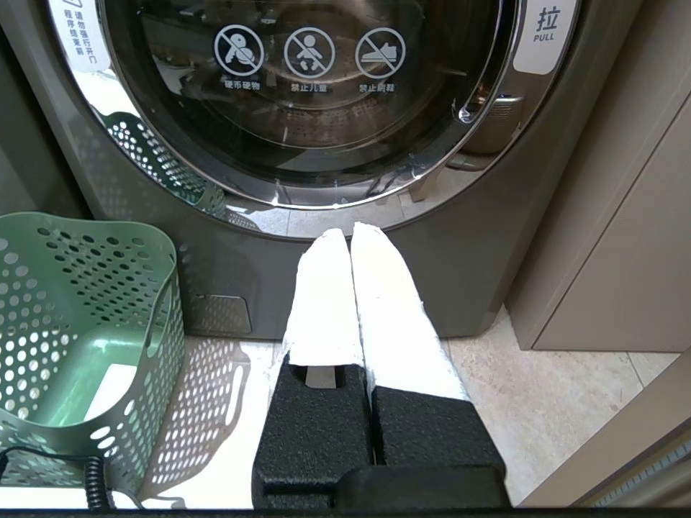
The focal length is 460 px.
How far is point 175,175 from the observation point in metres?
0.581

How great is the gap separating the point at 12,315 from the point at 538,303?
86.0cm

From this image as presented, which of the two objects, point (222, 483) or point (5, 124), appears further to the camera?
point (222, 483)

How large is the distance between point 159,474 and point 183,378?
163 mm

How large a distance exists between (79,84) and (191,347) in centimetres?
50.5

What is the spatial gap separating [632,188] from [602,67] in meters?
0.172

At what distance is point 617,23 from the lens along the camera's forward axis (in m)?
0.490

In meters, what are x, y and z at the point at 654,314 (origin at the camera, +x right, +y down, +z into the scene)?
(0.519, 0.093, 0.825)

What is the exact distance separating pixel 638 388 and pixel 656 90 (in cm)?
57.6

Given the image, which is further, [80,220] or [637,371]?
[637,371]

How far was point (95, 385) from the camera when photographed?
0.793 meters

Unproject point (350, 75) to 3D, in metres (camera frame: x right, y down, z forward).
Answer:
(0.005, -0.196, 0.502)

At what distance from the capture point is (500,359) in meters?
0.886

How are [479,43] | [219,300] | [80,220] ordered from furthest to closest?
[219,300]
[80,220]
[479,43]

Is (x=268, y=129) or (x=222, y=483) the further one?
(x=222, y=483)

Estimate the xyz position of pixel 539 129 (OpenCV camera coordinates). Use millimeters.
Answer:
(226, -152, 565)

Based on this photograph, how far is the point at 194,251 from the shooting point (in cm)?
69.4

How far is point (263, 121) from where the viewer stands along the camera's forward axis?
536mm

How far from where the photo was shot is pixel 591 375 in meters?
0.883

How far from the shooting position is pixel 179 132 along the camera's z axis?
0.538 meters

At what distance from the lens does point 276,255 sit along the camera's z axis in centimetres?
70.1

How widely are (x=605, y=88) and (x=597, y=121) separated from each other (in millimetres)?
41

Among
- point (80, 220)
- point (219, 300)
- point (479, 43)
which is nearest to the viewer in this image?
point (479, 43)
